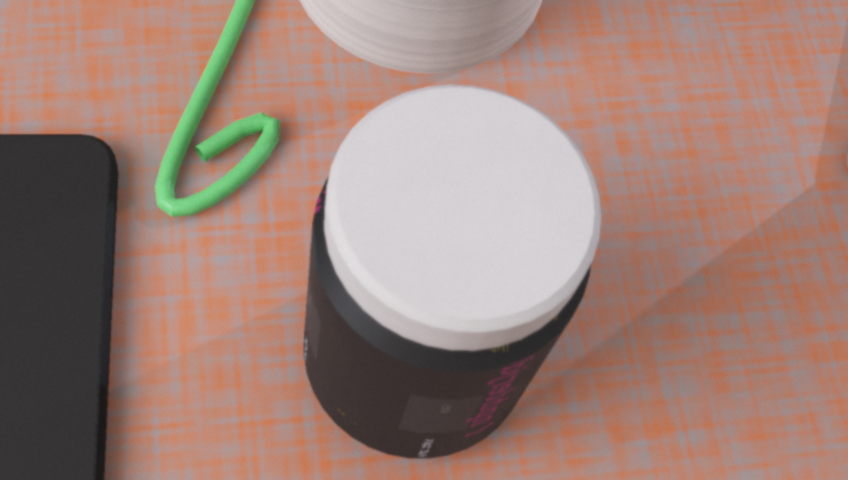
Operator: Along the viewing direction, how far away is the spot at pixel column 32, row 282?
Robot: roughly 32.0 centimeters
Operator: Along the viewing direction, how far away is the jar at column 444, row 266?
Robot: roughly 23.6 centimeters
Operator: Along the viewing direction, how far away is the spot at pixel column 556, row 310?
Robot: roughly 24.3 centimeters
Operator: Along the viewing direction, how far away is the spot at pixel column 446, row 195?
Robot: roughly 24.3 centimeters
